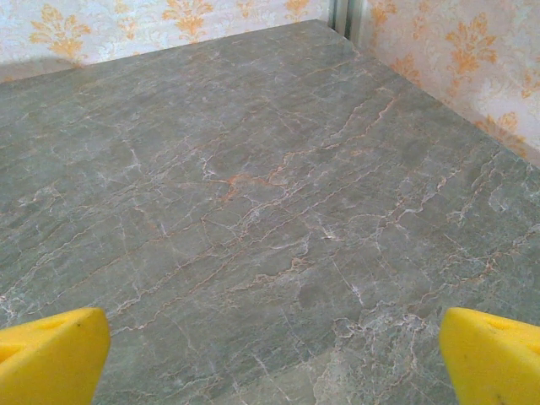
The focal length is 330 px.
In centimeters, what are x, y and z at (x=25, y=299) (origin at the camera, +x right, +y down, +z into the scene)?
(-13.9, 5.6, 18.4)

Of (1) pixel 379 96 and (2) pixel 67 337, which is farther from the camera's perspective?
(1) pixel 379 96

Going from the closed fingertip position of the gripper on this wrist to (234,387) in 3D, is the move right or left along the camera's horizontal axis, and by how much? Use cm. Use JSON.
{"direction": "left", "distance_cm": 1.8}

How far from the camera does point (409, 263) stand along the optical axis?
0.19 meters

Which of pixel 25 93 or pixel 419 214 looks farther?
pixel 25 93

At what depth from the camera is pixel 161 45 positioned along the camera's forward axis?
40.7 cm

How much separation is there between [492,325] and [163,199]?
204mm

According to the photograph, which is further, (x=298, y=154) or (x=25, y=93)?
(x=25, y=93)

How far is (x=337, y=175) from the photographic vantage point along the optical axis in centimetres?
24.3

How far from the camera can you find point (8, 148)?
0.921 ft

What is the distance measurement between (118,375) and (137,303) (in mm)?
36

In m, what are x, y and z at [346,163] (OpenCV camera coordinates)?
(0.055, -0.028, 0.251)

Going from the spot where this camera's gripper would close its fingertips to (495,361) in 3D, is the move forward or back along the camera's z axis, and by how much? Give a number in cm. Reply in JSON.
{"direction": "back", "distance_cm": 2.2}

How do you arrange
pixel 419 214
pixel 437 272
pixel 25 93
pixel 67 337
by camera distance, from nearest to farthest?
pixel 67 337 < pixel 437 272 < pixel 419 214 < pixel 25 93

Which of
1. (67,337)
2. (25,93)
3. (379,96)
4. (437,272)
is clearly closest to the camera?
(67,337)

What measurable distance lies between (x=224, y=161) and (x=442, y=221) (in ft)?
0.52

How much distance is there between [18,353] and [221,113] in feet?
0.86

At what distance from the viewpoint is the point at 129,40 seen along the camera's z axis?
39.0 centimetres

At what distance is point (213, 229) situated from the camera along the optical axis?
212 mm

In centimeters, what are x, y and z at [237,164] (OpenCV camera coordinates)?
(-2.8, -2.7, 25.4)

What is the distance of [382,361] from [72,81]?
1.312ft

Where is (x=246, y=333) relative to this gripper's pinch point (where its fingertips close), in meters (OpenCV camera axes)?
(-0.014, 0.033, 0.073)

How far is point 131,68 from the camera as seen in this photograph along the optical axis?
1.235ft

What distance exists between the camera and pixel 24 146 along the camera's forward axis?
282 millimetres

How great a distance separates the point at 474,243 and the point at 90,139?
304mm

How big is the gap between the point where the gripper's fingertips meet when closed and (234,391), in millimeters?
78

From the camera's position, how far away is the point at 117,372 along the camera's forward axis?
0.16m
